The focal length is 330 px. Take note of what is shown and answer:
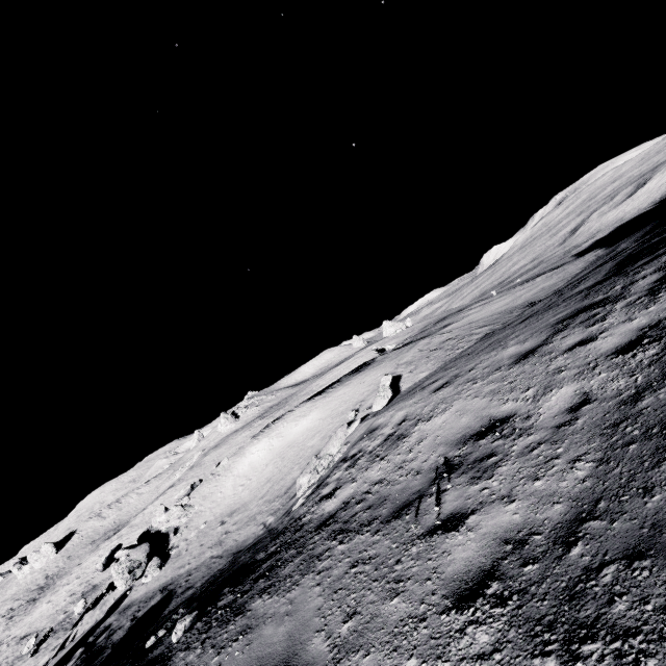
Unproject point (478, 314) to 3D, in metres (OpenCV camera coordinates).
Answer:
(8.47, -1.06, 19.44)

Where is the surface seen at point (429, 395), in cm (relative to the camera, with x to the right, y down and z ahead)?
(240, 157, 830)

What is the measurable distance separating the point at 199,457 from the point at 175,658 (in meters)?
50.2

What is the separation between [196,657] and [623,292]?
9781mm

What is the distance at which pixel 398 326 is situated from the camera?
4822 centimetres

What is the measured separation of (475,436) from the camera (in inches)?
211

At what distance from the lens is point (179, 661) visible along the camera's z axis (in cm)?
498

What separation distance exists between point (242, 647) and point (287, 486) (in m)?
8.32

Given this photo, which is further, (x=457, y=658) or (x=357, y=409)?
(x=357, y=409)

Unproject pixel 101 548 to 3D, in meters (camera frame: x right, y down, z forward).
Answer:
(-25.12, 23.42, 36.12)

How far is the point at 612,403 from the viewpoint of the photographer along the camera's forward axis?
12.8ft

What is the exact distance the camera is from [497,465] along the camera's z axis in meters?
4.28

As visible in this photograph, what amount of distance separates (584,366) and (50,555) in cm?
6843

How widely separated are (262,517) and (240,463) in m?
7.16

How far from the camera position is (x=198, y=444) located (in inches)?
2463

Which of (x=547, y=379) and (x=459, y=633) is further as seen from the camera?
(x=547, y=379)

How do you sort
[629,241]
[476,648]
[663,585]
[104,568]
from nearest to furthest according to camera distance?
[663,585], [476,648], [629,241], [104,568]

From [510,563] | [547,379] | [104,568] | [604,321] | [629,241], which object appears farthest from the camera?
[104,568]

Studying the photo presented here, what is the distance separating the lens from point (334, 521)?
612 cm

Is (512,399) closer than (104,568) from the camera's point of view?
Yes

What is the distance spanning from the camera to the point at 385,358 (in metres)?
17.9

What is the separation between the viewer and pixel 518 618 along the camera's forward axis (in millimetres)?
2322

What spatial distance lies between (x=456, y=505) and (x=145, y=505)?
2261 inches
